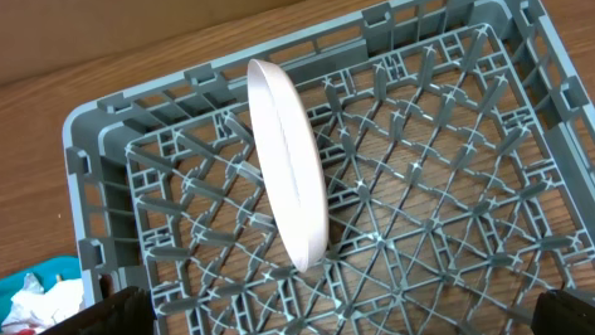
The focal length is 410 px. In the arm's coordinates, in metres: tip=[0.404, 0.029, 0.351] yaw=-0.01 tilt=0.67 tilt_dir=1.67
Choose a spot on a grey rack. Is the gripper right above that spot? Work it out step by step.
Grey rack: at (489, 213)
Going straight down, the gripper lands at: (372, 272)
Offset right in the picture ≈ 0.126 m
Offset up in the picture ≈ 0.062 m
Picture right, in the arm's axes = (cos(yaw), sin(yaw)) = (cos(-0.01), sin(-0.01)) = (1.000, -0.010)
Picture up, in the arm's axes = (-sin(yaw), cos(yaw)) = (0.010, 1.000)
Move = offset right × picture right + offset up × picture up = 0.126 × (1.000, -0.010) + 0.062 × (0.010, 1.000) = (0.127, 0.061) m
Target = tip + move = (0.404, 0.029) + (0.127, 0.061) = (0.531, 0.090) m
Length of the move = √(0.127² + 0.061²) = 0.141 m
Lined up (within 0.02 m)? 0.141 ≥ 0.02, so no
